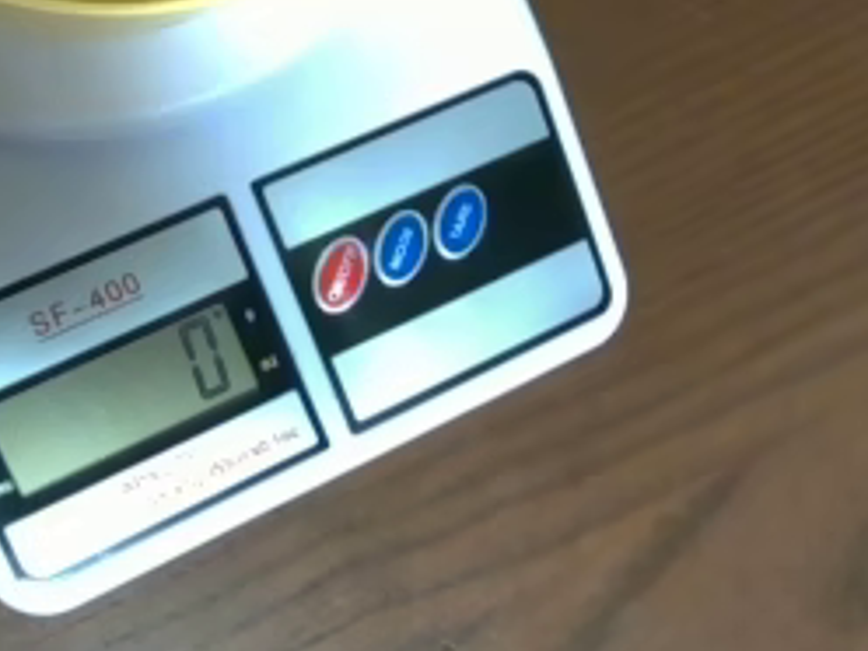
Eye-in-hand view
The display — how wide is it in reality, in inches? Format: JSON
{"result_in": 0.7}

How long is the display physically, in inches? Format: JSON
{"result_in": 2.0}

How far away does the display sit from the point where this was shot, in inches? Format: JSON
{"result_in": 8.8}

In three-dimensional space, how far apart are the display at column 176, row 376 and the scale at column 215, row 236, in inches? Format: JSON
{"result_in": 1.1}

